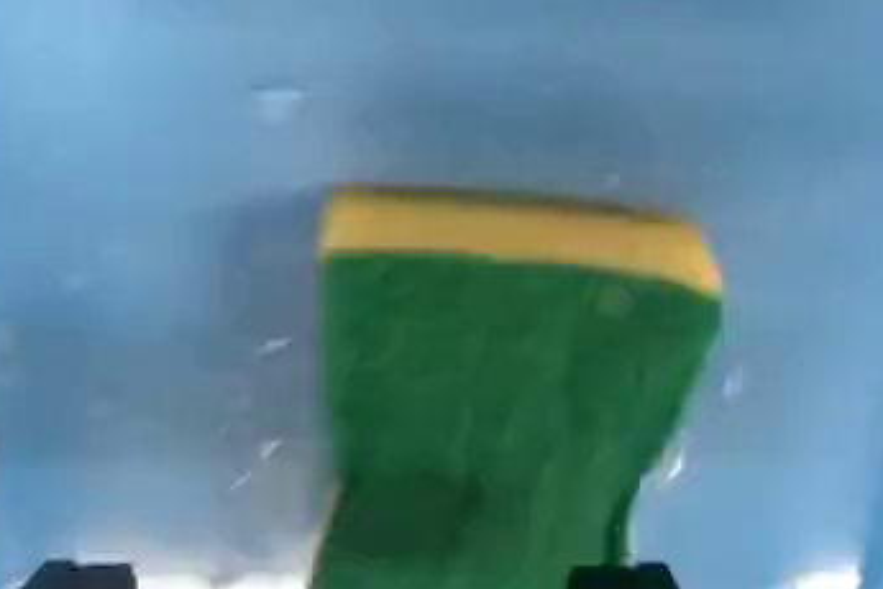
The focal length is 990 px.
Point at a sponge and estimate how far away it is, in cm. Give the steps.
Position in the image: (513, 341)
Opposite edges: (332, 440), (657, 459)
Size in the image = √((657 − 332)² + (459 − 440)²) = 326 px
Real size ≈ 6.2 cm
Distance = focal length × real size ÷ size in the image = 990 × 6.2 ÷ 326 = 18.8 cm
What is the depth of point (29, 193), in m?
0.185
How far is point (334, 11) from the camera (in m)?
0.169
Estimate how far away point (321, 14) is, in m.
0.169
